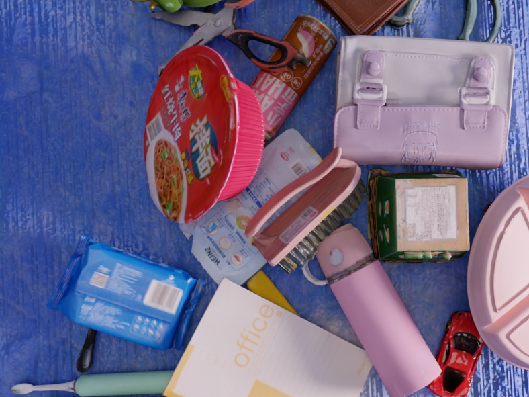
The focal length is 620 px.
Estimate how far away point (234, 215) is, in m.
0.710
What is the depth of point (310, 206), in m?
0.650
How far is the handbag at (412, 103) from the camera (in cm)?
71.1
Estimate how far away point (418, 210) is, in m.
0.643
